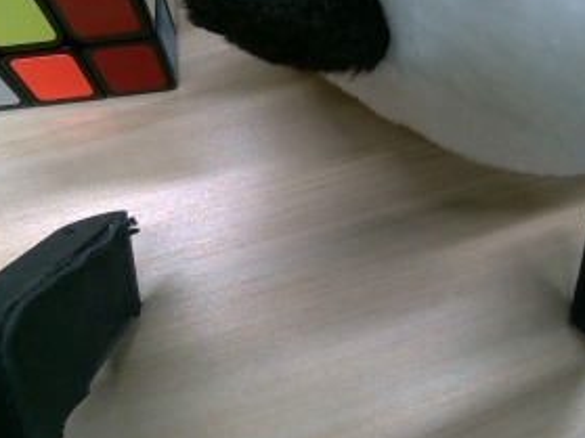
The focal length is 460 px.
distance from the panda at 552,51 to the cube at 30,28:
10cm
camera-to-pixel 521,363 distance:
9cm
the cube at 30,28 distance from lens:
10cm
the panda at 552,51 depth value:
5cm
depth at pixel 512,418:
9cm
